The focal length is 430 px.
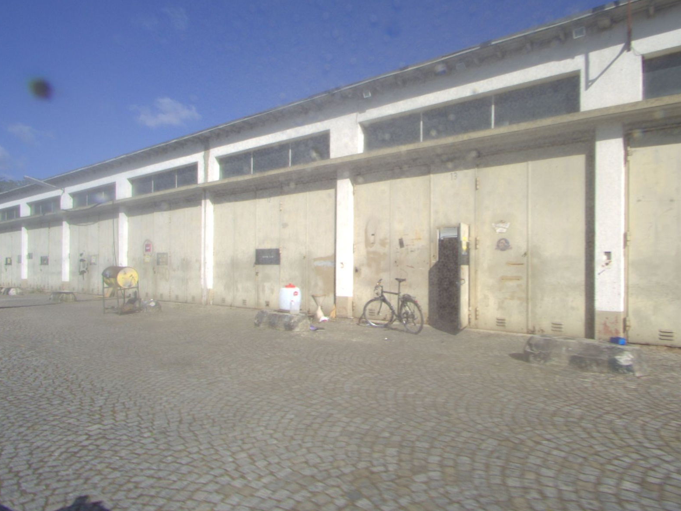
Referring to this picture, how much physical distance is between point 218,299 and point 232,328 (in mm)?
5495

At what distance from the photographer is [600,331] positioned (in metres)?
7.30

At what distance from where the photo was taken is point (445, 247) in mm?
15663

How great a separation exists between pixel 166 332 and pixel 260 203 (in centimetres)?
531

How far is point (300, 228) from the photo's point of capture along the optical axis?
12202mm

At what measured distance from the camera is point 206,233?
14.8 metres

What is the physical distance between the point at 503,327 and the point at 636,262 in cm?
263

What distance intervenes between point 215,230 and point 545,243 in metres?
10.6

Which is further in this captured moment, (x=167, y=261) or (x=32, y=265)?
(x=32, y=265)

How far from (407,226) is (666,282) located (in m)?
5.12

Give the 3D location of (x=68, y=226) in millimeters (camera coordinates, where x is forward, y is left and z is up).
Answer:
(22356, 13662, 1407)

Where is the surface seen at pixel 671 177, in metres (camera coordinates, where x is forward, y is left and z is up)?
(6.81, -5.50, 1.25)

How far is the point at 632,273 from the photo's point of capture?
7119 mm

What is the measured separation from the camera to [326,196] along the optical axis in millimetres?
11610

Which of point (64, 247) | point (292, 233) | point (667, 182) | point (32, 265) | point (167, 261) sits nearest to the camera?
point (667, 182)

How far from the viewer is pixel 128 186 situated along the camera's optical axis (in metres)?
18.4

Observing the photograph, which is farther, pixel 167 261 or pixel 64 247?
pixel 64 247

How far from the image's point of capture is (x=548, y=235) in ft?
26.3

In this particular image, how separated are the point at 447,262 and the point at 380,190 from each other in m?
6.05

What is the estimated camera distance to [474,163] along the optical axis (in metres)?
8.97

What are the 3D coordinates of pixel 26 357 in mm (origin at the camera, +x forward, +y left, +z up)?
(7103, 4998, -1560)

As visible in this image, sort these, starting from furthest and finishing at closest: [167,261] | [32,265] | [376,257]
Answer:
1. [32,265]
2. [167,261]
3. [376,257]

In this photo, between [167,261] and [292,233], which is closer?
[292,233]
